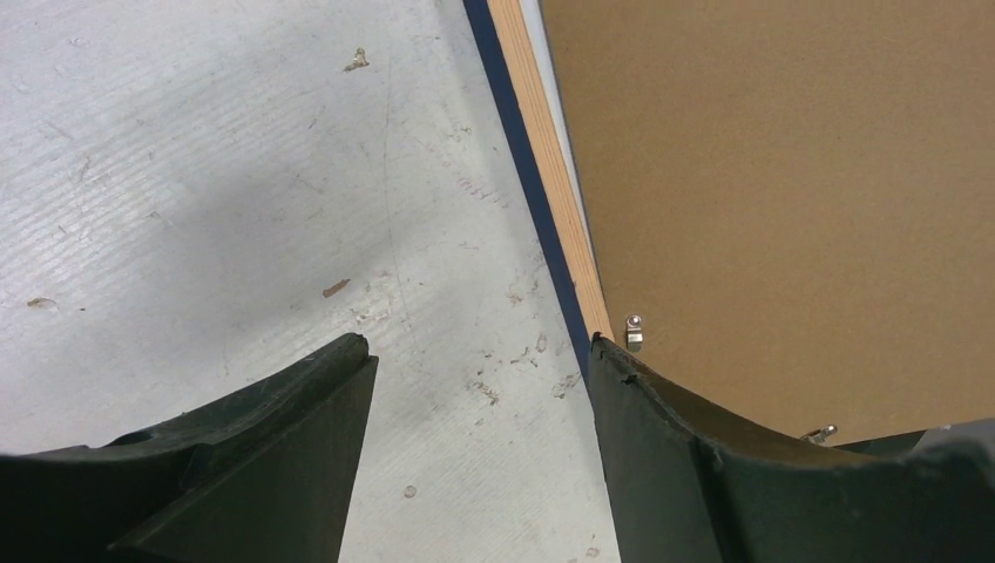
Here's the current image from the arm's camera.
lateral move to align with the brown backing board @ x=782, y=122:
Right: 13.2 cm.
